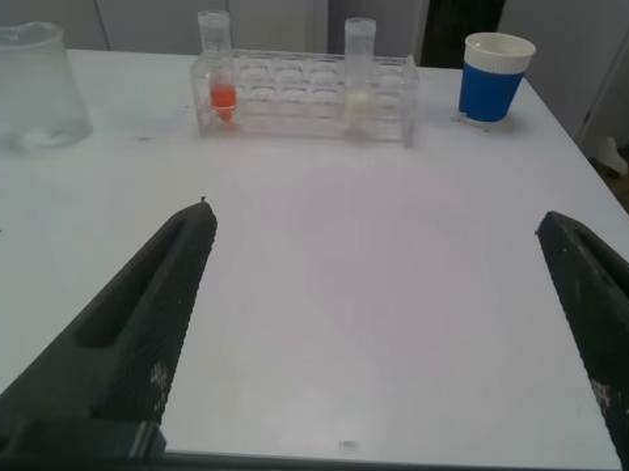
**Which way do you tap the blue-and-white paper cup located at 497,52, left or right in this view, to close the gap between it and the test tube located at 215,20?**
Left

**Suppose the right side of the image were blacked out. Would the test tube located at 215,20 be hidden?**
No

